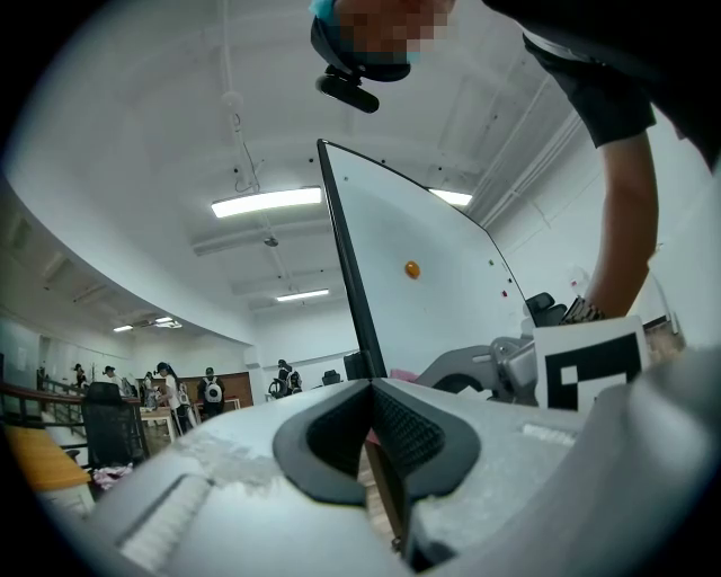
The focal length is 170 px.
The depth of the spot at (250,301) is 3.99 meters.
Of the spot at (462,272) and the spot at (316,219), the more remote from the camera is the spot at (316,219).
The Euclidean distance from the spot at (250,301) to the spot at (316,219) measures 2.97 meters.
